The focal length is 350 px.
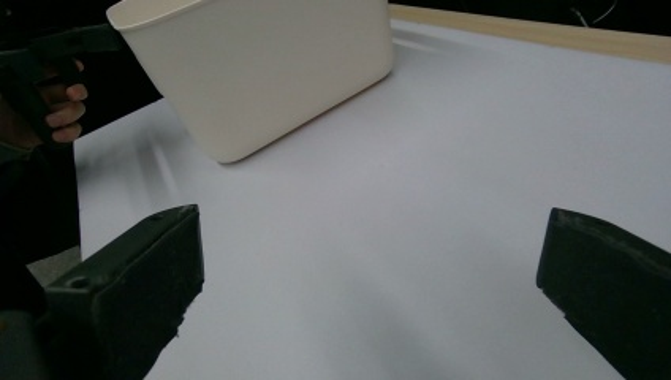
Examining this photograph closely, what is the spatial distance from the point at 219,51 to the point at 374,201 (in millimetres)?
178

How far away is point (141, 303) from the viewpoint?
0.065 meters

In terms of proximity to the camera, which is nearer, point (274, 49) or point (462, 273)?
point (462, 273)

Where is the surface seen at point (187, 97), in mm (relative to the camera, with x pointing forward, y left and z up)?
(298, 128, 80)

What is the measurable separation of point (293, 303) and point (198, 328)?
67 millimetres

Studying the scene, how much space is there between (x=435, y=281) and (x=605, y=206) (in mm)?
116

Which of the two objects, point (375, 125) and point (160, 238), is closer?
point (160, 238)

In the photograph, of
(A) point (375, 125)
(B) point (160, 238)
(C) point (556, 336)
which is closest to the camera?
(B) point (160, 238)

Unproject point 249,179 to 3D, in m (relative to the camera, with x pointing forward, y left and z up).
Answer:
(0.335, 0.083, 0.010)

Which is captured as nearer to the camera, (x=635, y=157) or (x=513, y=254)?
(x=513, y=254)

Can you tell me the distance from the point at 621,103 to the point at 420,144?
0.524 feet

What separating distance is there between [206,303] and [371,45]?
29.1 centimetres

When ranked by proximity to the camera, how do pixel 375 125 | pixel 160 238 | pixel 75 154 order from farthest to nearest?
pixel 75 154
pixel 375 125
pixel 160 238

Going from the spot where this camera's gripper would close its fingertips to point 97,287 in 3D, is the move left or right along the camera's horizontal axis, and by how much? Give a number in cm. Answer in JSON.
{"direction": "left", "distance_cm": 4.8}

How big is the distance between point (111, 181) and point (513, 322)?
43.5 cm

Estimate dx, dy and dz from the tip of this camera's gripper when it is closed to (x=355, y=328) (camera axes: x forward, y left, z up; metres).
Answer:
(0.087, -0.003, -0.074)

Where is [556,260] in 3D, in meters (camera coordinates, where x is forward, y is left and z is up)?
(0.071, -0.046, -0.015)

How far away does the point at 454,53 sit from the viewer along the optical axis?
1.335 ft

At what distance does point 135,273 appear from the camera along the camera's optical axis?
0.064 meters

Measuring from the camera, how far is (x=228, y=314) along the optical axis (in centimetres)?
23.1

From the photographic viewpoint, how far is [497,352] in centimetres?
17.0

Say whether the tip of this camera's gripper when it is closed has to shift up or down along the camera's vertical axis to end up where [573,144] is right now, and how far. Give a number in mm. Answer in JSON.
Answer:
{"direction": "up", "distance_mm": 40}

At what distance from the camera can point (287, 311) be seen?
22.0 cm

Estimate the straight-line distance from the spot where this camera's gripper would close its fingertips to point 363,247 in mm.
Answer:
131

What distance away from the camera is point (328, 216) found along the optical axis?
271 millimetres

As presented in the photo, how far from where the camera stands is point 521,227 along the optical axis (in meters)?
0.217

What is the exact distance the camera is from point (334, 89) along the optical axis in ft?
1.197
